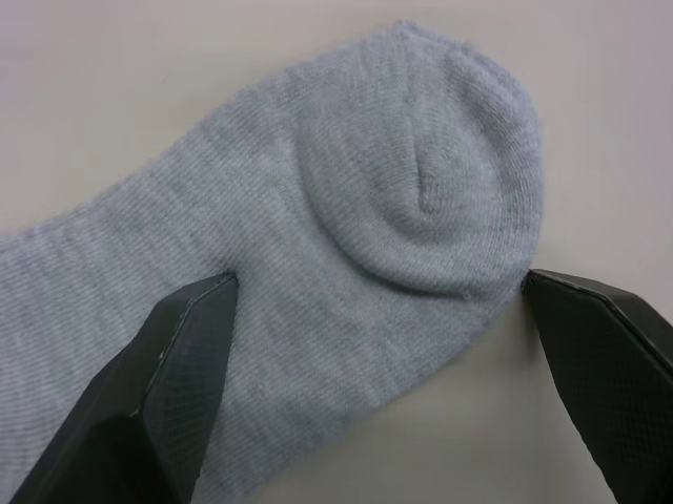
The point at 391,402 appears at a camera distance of 9.1 cm.
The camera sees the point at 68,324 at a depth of 9.4 cm.
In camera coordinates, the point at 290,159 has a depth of 9.8 cm.
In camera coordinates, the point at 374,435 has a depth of 9.0 cm.
